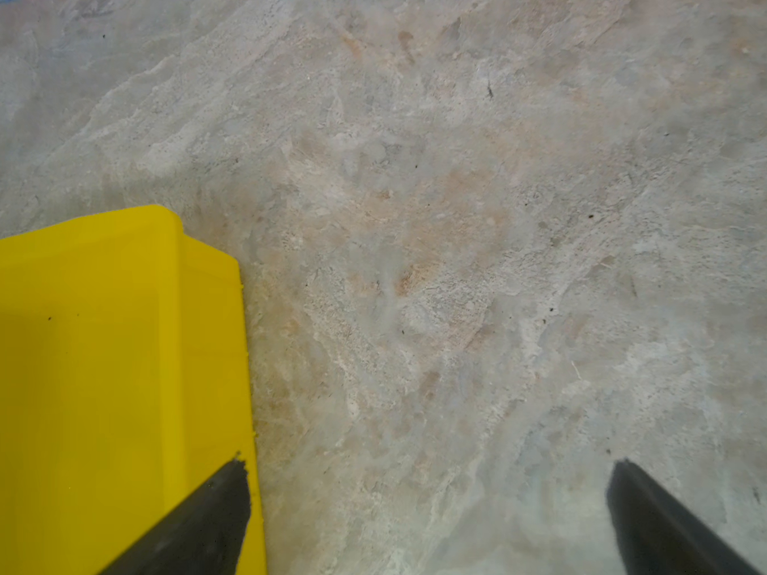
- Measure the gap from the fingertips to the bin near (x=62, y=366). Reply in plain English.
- The straight-line distance between the gripper tips and the bin near (x=62, y=366) is 30.5 cm.
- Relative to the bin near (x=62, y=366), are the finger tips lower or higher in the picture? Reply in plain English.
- The finger tips are lower in the picture.
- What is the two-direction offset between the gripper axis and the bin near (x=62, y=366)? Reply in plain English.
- The alignment correction needed for the bin near (x=62, y=366) in the gripper's frame is 25.2 cm to the left and 9.1 cm down.
